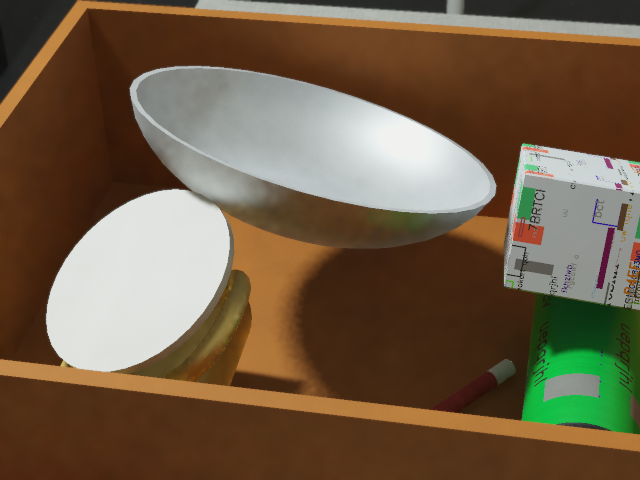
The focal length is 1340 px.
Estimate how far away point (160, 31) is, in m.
0.742
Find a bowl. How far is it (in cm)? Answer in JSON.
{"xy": [307, 157], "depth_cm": 70.3}
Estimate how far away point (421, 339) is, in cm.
68.9
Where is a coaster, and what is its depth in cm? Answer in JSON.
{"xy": [140, 282], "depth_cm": 57.8}
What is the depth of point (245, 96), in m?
0.705
